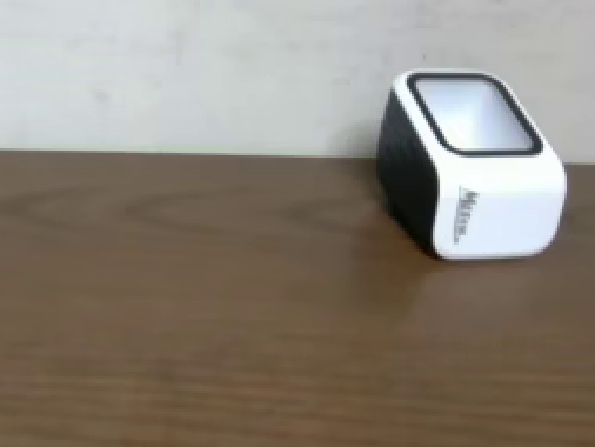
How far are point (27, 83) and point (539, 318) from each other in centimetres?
38.5

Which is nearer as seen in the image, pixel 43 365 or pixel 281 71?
pixel 43 365

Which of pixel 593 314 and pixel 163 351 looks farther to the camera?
pixel 593 314

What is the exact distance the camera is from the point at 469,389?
40.0 cm

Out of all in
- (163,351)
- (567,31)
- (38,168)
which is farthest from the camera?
(567,31)

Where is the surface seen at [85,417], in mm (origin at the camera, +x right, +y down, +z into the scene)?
(-96, 88, 332)

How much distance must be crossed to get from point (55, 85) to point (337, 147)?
0.760ft

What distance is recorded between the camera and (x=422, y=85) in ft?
1.807

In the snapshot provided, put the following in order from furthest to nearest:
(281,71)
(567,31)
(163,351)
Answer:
(567,31) → (281,71) → (163,351)

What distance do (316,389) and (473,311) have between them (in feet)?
0.425

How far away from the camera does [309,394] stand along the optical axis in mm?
376

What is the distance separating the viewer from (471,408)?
38.7 centimetres

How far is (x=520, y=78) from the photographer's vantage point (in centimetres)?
66.2

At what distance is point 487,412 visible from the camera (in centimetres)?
38.7

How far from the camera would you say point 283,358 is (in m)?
0.397

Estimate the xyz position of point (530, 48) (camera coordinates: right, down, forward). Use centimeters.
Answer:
(17.1, -13.2, 65.2)

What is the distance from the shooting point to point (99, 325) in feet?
1.298

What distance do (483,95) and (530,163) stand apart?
7.3 centimetres

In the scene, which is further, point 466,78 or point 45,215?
point 466,78

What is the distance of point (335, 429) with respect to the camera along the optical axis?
0.356m

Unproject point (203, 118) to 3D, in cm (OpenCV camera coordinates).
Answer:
(-7.6, -8.2, 60.9)

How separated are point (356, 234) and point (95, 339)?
211 millimetres

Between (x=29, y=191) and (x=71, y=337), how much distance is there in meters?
0.175
